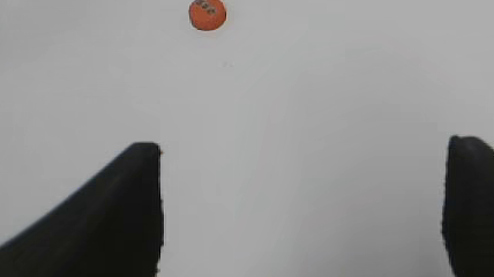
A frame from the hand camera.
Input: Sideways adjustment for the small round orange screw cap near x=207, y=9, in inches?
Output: 2.9 inches to the left, roughly.
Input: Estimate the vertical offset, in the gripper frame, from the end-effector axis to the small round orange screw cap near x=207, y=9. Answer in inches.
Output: It's 3.1 inches down in the gripper's frame.
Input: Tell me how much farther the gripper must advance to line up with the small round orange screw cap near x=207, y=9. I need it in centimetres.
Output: Around 34.5 centimetres to go.
